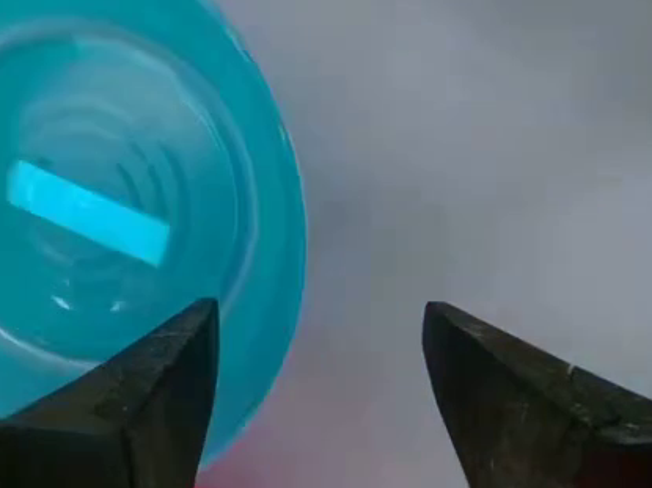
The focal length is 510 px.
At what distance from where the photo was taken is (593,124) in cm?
14.9

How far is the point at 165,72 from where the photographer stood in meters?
0.128

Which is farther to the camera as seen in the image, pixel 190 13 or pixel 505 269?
pixel 505 269

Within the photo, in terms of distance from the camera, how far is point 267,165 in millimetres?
138

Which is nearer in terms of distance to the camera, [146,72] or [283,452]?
[146,72]

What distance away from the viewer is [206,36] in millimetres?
128

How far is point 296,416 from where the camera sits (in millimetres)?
165

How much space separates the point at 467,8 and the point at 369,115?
0.038 meters

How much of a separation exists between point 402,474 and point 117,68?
6.01 inches

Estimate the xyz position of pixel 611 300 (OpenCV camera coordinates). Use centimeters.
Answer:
(8.5, 1.7, 16.1)

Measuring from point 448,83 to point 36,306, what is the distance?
13.5 centimetres

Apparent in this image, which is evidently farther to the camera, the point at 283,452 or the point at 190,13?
the point at 283,452

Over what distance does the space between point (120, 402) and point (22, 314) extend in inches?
4.08

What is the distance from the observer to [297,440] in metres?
0.167

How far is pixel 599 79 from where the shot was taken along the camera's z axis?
0.481 feet

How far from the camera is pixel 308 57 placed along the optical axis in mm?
140

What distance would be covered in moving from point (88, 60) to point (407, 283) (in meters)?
0.110

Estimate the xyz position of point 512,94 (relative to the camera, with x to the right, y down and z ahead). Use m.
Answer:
(0.051, -0.041, 0.146)

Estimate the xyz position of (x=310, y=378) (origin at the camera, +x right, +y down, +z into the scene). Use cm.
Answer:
(-0.5, 4.3, 16.2)

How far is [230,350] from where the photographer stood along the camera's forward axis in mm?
146

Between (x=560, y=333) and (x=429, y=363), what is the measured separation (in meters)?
0.077
